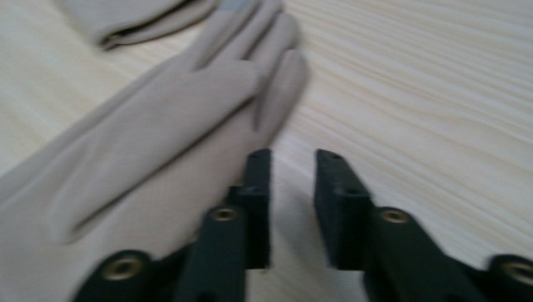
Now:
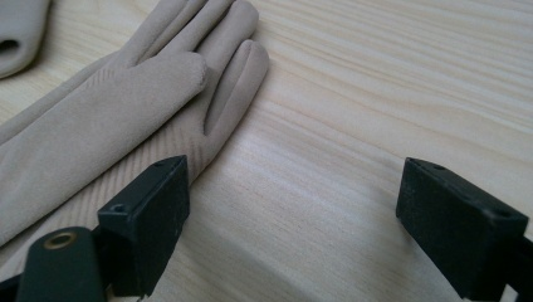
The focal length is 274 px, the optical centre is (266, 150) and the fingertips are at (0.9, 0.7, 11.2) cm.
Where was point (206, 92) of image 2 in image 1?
[258, 95]
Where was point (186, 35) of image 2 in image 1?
[239, 45]
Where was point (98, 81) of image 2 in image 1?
[167, 82]
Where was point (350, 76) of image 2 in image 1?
[378, 86]
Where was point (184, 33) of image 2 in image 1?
[237, 42]
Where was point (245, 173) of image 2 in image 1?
[283, 167]
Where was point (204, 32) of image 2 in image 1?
[253, 41]
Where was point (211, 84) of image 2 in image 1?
[262, 89]
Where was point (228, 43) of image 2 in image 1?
[273, 52]
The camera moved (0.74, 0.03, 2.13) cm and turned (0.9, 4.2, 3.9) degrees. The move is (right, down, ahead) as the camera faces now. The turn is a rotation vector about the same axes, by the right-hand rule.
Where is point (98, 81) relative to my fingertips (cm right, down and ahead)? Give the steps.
Match in image 1: (167, 82)
Lens distortion: small
Without the rotation = (167, 82) rotated by (-0.9, -4.2, -3.9) degrees = (140, 92)
Parallax in x = 140 − 98 = 42 px
Pixels from centre = 140 − 266 = -126 px
Depth = (focal length × move right − pixels from centre × move ahead) ÷ parallax = (274 × 0.74 − (-126) × 2.13) ÷ 42 = (202.76 − (-268.38)) ÷ 42 = 471.14 ÷ 42 = 11.2 cm
Right of the camera = (x − centre x) × depth ÷ focal length = (98 − 266) × 11.2 ÷ 274 = -6.9 cm
Down from the camera = (y − centre y) × depth ÷ focal length = (81 − 150) × 11.2 ÷ 274 = -2.8 cm
Offset = (right, down, depth) − fingertips = (-6.9, -2.8, 11.2) − (0.9, 0.7, 11.2) = (-7.8, -3.5, 0.0) cm
If I closed now, would that point be between the fingertips? no
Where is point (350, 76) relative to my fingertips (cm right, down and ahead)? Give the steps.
Match in image 1: (378, 86)
Lens distortion: small
Without the rotation = (378, 86) rotated by (-0.9, -4.2, -3.9) degrees = (351, 86)
Parallax in y = 86 − 76 = 10 px
Pixels from centre = 86 − 150 = -64 px
Depth = (focal length × move down − pixels from centre × move ahead) ÷ parallax = (274 × 0.03 − (-64) × 2.13) ÷ 10 = (8.22 − (-136.32)) ÷ 10 = 144.54 ÷ 10 = 14.5 cm
Right of the camera = (x − centre x) × depth ÷ focal length = (350 − 266) × 14.5 ÷ 274 = 4.4 cm
Down from the camera = (y − centre y) × depth ÷ focal length = (76 − 150) × 14.5 ÷ 274 = -3.9 cm
Offset = (right, down, depth) − fingertips = (4.4, -3.9, 14.5) − (0.9, 0.7, 11.2) = (3.5, -4.6, 3.3) cm
If I closed now, would that point be between the fingertips? no
